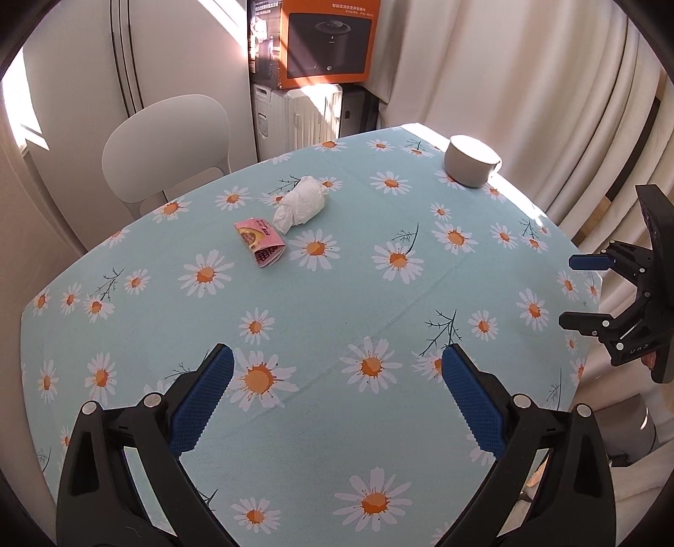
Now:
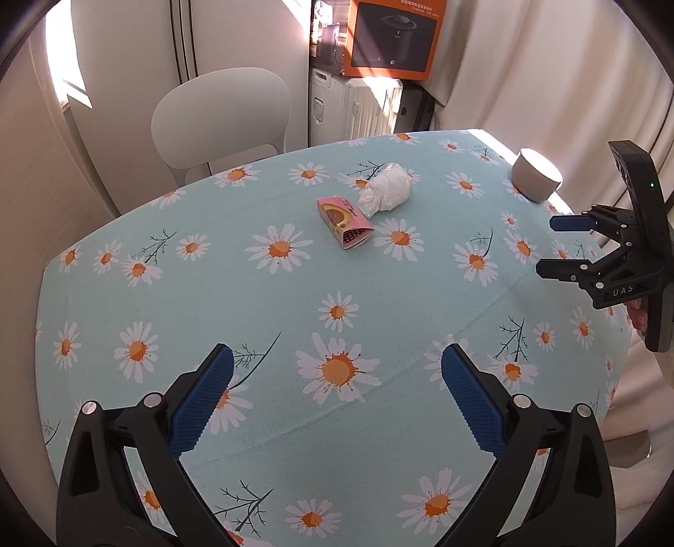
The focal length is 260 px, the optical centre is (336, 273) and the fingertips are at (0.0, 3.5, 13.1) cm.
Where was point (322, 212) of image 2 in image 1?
[240, 235]
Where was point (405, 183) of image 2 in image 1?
[317, 194]
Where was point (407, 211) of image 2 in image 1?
[324, 220]
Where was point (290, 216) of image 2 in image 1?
[215, 242]
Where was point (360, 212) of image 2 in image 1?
[274, 230]
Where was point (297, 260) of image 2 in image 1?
[220, 283]
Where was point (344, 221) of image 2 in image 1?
[255, 242]
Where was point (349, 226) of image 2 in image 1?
[259, 246]
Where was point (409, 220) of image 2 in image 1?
[326, 229]
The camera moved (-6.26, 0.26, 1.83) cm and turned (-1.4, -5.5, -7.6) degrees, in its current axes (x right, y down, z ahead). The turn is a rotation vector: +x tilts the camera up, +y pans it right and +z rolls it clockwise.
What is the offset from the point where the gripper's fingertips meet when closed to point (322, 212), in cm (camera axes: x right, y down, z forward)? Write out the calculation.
Same point in image 1: (240, 235)
Lens distortion: too large to triangulate
Depth ≈ 27.8 cm
Right of the camera ≈ -1.5 cm
Down from the camera ≈ -6.7 cm
From the fingertips = (right, down, depth) - fingertips = (-1.5, -6.7, 27.8) - (0.0, 3.5, 13.1) = (-1.5, -10.2, 14.7) cm
Between the fingers? no
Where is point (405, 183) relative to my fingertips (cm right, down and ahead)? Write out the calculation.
Same point in image 1: (317, 194)
Lens distortion: too large to triangulate
Depth ≈ 28.7 cm
Right of the camera ≈ 8.3 cm
Down from the camera ≈ -10.7 cm
From the fingertips = (right, down, depth) - fingertips = (8.3, -10.7, 28.7) - (0.0, 3.5, 13.1) = (8.3, -14.2, 15.6) cm
Between the fingers? no
